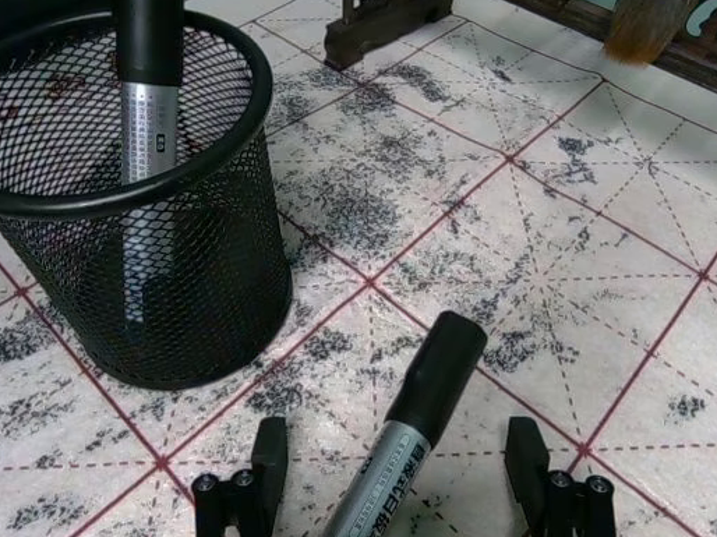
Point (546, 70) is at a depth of 32cm.
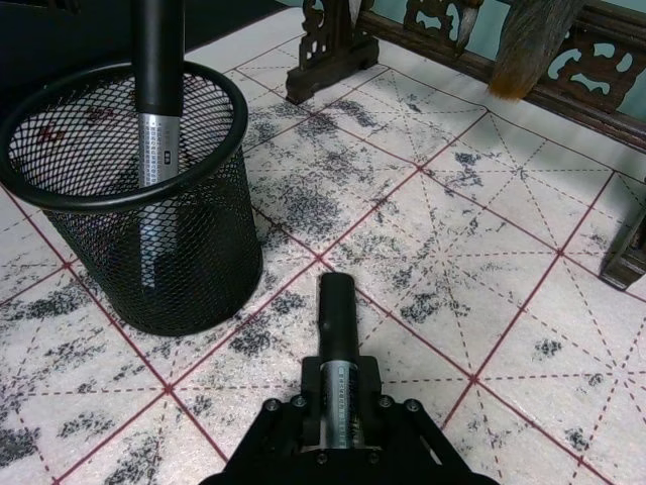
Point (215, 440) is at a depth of 17cm.
